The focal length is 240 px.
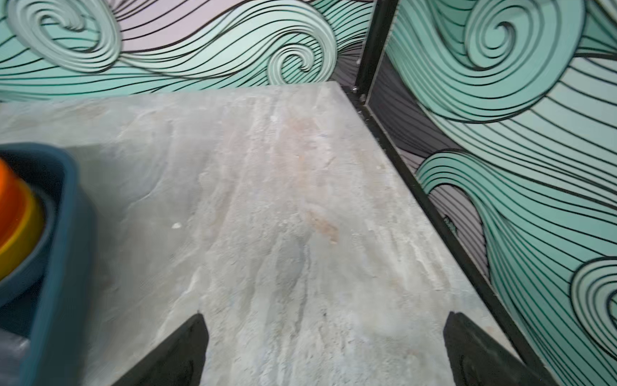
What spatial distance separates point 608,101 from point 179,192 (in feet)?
1.50

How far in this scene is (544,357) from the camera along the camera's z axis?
280 mm

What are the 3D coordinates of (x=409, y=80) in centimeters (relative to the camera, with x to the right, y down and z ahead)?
(18.2, -19.0, 41.7)

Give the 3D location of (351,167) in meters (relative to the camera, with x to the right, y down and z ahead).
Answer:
(0.068, -0.037, 0.371)

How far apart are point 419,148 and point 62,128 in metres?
0.54

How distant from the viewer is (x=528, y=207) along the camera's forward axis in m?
0.28

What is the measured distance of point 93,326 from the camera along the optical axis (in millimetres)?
224

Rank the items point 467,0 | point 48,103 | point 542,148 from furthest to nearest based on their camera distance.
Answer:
point 48,103
point 467,0
point 542,148

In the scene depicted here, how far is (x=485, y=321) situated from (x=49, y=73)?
0.65 m

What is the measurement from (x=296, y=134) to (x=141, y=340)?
0.30 metres

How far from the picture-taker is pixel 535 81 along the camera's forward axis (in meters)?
0.25

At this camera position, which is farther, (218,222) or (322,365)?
(218,222)

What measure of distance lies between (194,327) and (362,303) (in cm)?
21.1

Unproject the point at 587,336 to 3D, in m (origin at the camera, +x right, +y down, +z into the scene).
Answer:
(0.300, 0.145, 0.238)

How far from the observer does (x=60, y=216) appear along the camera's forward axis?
0.20m

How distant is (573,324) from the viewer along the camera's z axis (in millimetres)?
248

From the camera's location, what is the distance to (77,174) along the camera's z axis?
0.750 ft

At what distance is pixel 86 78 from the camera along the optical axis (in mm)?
392

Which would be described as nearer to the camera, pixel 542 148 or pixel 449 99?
pixel 542 148

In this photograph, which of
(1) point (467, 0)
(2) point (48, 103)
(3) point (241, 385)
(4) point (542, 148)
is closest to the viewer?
(3) point (241, 385)

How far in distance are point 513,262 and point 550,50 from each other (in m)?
0.24

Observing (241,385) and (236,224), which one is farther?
(236,224)

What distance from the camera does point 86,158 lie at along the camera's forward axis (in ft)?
1.07
